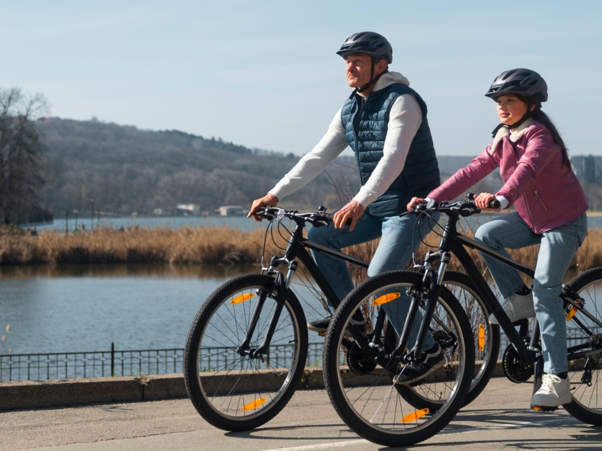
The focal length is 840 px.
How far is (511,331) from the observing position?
4.38 meters

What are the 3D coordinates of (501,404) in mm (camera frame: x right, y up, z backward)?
(1250, -1117, -5244)

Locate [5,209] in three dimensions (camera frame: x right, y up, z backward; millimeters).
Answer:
(-20971, 1136, -60732)

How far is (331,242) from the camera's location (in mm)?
4638

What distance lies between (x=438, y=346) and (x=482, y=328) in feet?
1.80

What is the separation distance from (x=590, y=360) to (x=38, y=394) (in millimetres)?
3222

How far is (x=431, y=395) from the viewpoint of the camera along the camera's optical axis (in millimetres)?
4468

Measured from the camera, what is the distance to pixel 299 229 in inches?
175

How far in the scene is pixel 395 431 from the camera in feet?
13.5

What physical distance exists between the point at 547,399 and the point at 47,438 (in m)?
2.53

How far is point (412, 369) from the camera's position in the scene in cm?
422

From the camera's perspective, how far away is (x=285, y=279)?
441cm

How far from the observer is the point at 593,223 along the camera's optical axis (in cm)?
1985

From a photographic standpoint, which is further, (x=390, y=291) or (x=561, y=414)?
(x=561, y=414)

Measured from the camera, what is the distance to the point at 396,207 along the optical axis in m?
4.63

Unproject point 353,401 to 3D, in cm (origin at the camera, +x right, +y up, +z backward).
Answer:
(25, -86, -411)

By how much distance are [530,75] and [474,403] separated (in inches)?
83.1

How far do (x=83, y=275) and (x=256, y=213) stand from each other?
29.3 metres

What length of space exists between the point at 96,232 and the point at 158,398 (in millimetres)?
32996
